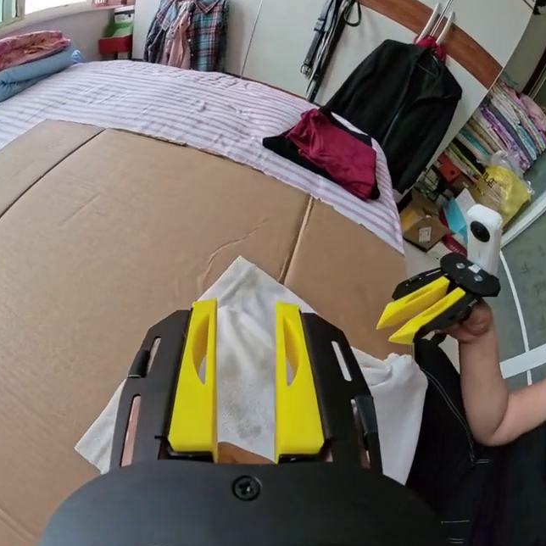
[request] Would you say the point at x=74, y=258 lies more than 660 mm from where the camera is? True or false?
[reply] False
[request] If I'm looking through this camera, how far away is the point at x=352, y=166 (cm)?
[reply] 78.4 cm
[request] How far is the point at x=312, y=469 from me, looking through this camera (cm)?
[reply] 4.6 cm
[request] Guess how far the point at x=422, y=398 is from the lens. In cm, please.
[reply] 37.0 cm
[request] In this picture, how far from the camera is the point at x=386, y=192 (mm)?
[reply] 852 mm
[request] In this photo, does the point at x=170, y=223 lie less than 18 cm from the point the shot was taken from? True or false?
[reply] False
